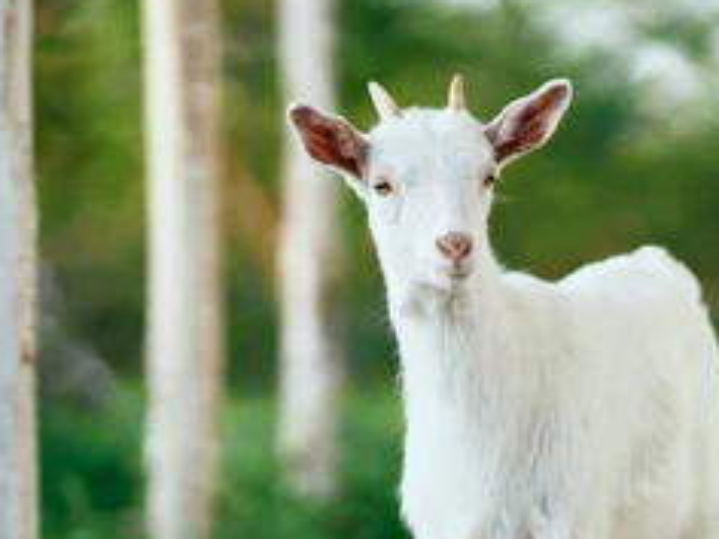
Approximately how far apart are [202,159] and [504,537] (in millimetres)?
3858

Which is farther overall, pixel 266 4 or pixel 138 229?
pixel 138 229

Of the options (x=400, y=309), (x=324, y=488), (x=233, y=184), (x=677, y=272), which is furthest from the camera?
(x=233, y=184)

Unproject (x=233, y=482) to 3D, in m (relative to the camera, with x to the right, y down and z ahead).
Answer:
(-0.66, 1.12, 10.78)

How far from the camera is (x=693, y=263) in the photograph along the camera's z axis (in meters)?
27.4

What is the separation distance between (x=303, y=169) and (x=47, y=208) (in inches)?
442

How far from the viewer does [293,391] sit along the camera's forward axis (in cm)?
1065

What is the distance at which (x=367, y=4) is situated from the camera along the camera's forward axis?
1764 cm

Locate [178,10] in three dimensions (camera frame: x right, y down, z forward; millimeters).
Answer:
(-735, -1058, 8456)

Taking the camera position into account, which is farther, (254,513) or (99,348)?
(99,348)

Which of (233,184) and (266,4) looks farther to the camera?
(233,184)

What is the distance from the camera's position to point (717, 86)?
2232 centimetres

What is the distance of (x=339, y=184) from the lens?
38.8 ft

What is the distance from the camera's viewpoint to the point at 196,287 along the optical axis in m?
8.41

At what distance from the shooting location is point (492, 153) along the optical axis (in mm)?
4862

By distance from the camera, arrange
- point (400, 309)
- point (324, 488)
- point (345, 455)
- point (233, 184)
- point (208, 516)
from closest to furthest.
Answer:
point (400, 309)
point (208, 516)
point (324, 488)
point (345, 455)
point (233, 184)

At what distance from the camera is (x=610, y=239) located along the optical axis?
85.3ft

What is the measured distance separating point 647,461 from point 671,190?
21.4m

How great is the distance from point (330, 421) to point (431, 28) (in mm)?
10346

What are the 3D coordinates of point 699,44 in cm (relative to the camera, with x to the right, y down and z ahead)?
(366, -244, 2179)

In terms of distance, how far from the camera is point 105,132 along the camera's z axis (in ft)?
67.1

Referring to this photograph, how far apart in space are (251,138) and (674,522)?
19.0 m

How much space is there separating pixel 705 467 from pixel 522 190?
64.7 feet
